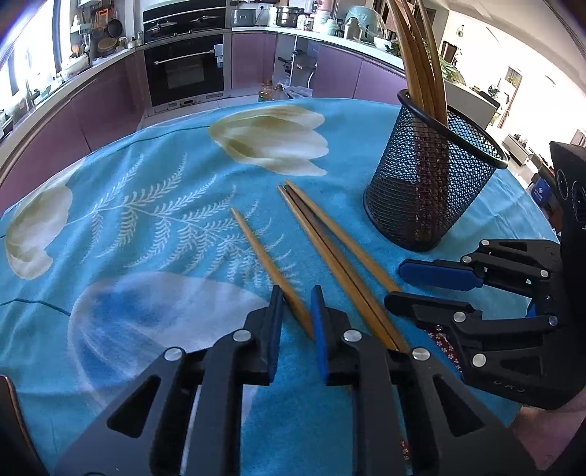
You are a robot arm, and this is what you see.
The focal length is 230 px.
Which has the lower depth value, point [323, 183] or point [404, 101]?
Point [404, 101].
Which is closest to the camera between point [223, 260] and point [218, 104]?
Point [223, 260].
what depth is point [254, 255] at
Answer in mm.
139 millimeters.
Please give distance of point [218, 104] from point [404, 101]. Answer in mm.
2218 millimeters.
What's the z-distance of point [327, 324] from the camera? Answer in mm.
86 millimeters.
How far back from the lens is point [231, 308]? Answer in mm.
118 millimeters.
